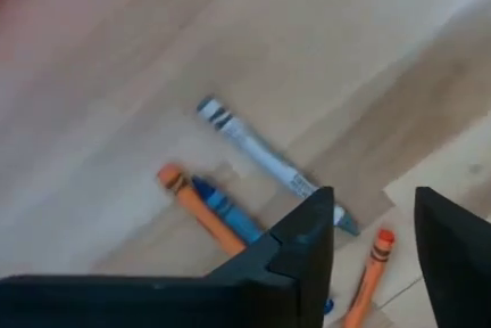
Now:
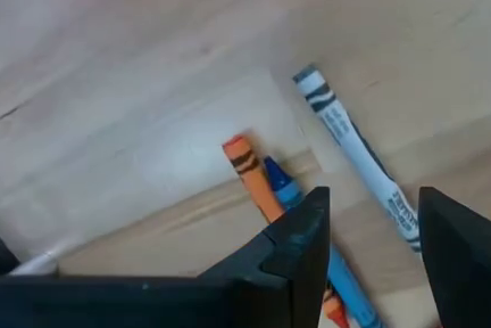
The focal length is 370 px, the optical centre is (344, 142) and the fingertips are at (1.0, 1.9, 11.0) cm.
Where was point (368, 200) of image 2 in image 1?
[279, 187]
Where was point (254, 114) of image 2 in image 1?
[175, 146]
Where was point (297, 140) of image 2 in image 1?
[213, 157]
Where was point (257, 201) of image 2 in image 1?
[193, 212]
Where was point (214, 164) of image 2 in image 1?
[153, 194]
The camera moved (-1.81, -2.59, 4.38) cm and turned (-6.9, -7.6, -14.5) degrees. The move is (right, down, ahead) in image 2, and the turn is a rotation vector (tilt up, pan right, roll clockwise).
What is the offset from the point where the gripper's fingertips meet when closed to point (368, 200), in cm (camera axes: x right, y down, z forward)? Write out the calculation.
Match in image 1: (279, 187)
Lens distortion: small
With the camera's turn undone = (279, 187) rotated by (6.9, 7.6, 14.5) degrees = (325, 131)
Parallax in y = 131 - 200 = -69 px
Pixels from centre = 131 - 142 = -11 px
Depth = (focal length * move down - pixels from centre * move ahead) / parallax = (370 * (-2.59) - (-11) * 4.38) / (-69) = (-958.3 - (-48.18)) / (-69) = -910.12 / (-69) = 13.2 cm
Right of the camera = (x - centre x) * depth / focal length = (368 - 344) * 13.2 / 370 = 0.9 cm
Down from the camera = (y - centre y) * depth / focal length = (200 - 142) * 13.2 / 370 = 2.1 cm
From the fingertips = (right, down, depth) - fingertips = (0.9, 2.1, 13.2) - (1.0, 1.9, 11.0) = (-0.1, 0.2, 2.2) cm
Between the fingers? no
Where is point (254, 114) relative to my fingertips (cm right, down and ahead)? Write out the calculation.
Match in image 1: (175, 146)
Lens distortion: small
With the camera's turn undone = (175, 146) rotated by (6.9, 7.6, 14.5) degrees = (239, 68)
Parallax in y = 68 - 114 = -46 px
Pixels from centre = 68 - 142 = -74 px
Depth = (focal length * move down - pixels from centre * move ahead) / parallax = (370 * (-2.59) - (-74) * 4.38) / (-46) = (-958.3 - (-324.12)) / (-46) = -634.18 / (-46) = 13.8 cm
Right of the camera = (x - centre x) * depth / focal length = (254 - 344) * 13.8 / 370 = -3.4 cm
Down from the camera = (y - centre y) * depth / focal length = (114 - 142) * 13.8 / 370 = -1.0 cm
From the fingertips = (right, down, depth) - fingertips = (-3.4, -1.0, 13.8) - (1.0, 1.9, 11.0) = (-4.4, -2.9, 2.8) cm
Between the fingers? no
